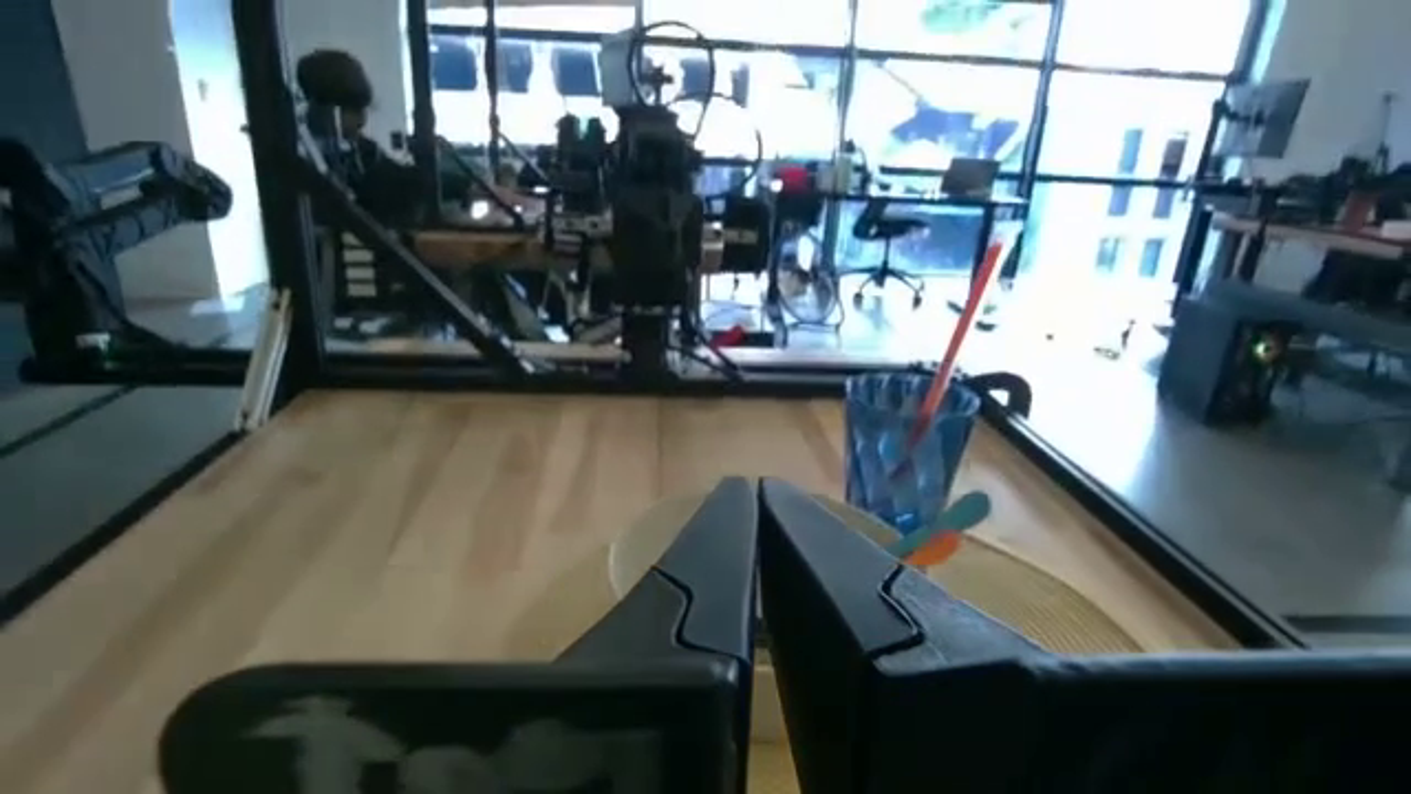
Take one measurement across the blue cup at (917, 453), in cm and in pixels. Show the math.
Actual size ≈ 7.3 cm
Opposite edges: (848, 449), (960, 456)
Size in pixels = sqrt((960 - 848)^2 + (456 - 449)^2) = 112 px
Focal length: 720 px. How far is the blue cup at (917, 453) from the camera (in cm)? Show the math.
Distance = focal length * actual size / size in pixels = 720 * 7.3 / 112 = 46.9 cm
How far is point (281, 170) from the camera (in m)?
0.68
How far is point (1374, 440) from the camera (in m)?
2.95
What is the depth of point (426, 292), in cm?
73.9
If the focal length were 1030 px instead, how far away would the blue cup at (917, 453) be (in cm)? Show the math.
Distance = focal length * actual size / size in pixels = 1030 * 7.3 / 112 = 67.1 cm
